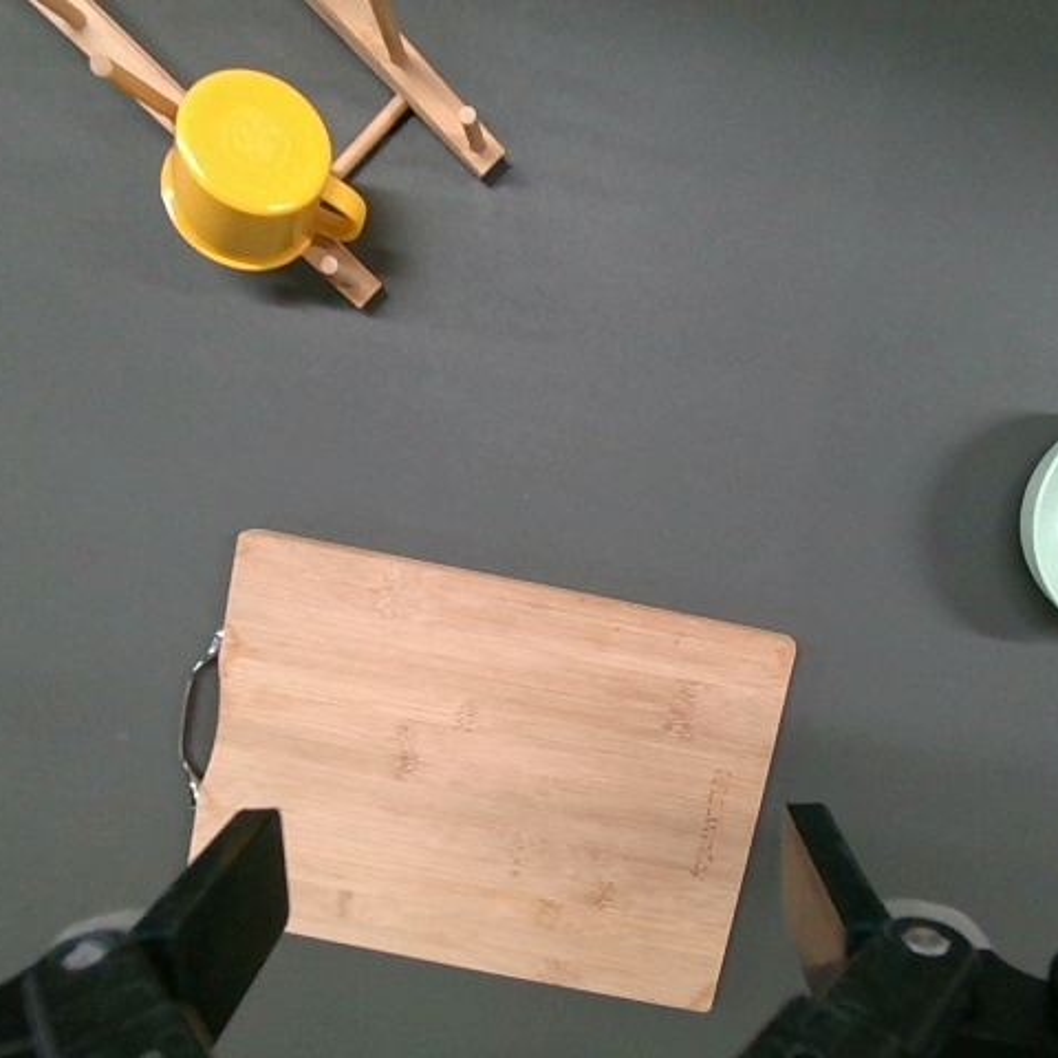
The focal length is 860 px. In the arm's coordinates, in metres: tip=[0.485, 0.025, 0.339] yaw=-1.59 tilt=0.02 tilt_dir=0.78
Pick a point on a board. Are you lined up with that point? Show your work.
Board: pixel (488, 761)
Where the gripper would land: (581, 600)
Gap right in the picture ≈ -0.058 m
Gap up in the picture ≈ -0.097 m
Picture right, in the arm's axes = (cos(yaw), sin(yaw)) = (cos(-1.59), sin(-1.59)) = (-0.019, -1.000)
Picture up, in the arm's axes = (-sin(yaw), cos(yaw)) = (1.000, -0.019)
Move = gap right · picture right + gap up · picture up = -0.058 · (-0.019, -1.000) + (-0.097) · (1.000, -0.019) = (-0.096, 0.060) m
Target = tip + move = (0.485, 0.025) + (-0.096, 0.060) = (0.389, 0.085) m
Distance to move = √((-0.096)² + 0.060²) = 0.113 m
Lined up (within 0.02 m)? 0.113 ≥ 0.02, so no
